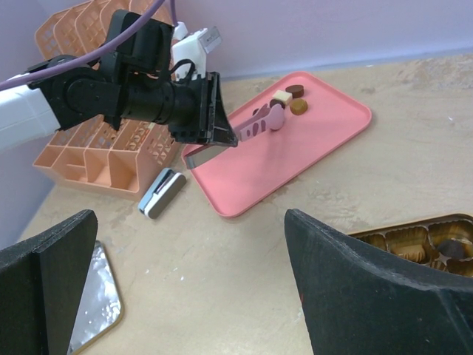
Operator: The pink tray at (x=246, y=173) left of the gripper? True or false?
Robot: False.
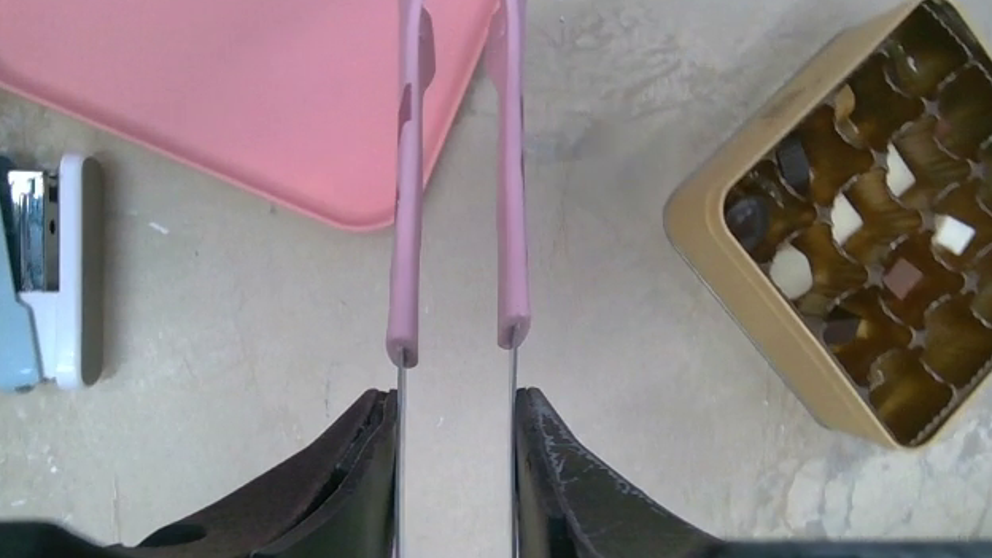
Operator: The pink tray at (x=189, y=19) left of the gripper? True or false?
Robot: True.
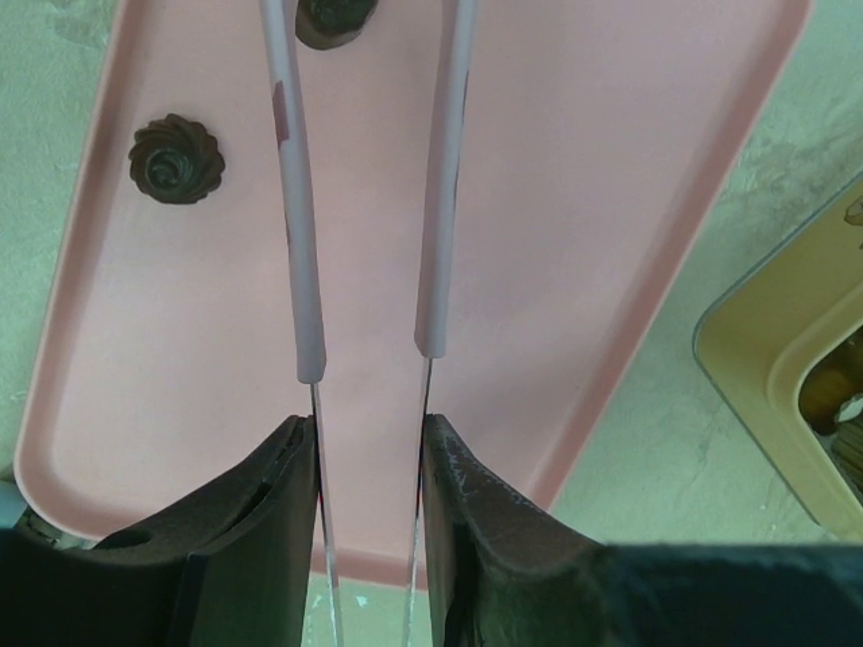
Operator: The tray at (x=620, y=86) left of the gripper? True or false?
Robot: False.
